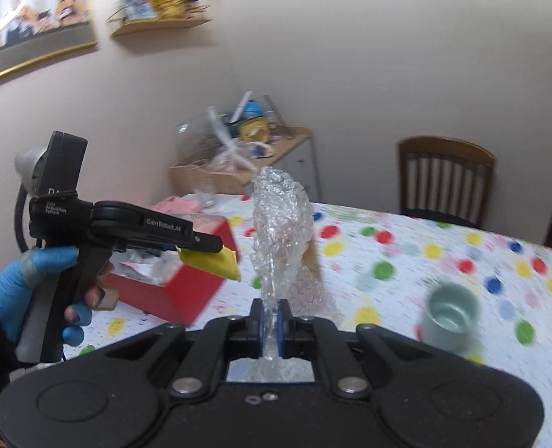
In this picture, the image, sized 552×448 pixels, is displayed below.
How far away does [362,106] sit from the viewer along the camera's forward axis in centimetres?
115.1

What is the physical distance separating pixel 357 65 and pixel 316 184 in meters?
0.654

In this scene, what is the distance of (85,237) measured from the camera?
0.594 feet

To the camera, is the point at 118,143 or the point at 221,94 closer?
the point at 118,143

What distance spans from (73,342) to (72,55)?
93.3cm

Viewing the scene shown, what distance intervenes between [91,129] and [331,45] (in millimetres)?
1030

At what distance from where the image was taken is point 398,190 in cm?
125.6

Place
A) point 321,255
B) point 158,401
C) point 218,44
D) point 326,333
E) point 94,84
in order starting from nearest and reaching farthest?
point 158,401
point 326,333
point 321,255
point 94,84
point 218,44

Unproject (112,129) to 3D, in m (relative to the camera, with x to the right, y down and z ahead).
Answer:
(-0.564, -0.335, 0.814)

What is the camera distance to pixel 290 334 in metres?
0.094

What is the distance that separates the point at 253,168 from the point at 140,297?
24.06 inches

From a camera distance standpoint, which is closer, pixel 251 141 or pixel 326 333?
pixel 326 333

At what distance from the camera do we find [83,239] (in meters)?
0.182

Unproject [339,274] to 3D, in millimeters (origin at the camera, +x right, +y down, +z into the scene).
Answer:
(121, 95, 520)

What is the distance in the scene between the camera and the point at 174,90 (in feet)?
3.337

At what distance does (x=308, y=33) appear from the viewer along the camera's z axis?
1.061 meters

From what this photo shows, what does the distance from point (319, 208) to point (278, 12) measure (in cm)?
102.0

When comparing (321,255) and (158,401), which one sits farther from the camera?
(321,255)

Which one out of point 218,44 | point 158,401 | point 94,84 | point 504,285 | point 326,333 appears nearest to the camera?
point 158,401

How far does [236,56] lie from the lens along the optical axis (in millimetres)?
1278

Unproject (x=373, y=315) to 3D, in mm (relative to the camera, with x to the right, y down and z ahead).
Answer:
(161, 148, 422)

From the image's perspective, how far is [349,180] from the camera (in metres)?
1.389

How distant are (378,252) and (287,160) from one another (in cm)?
71.4
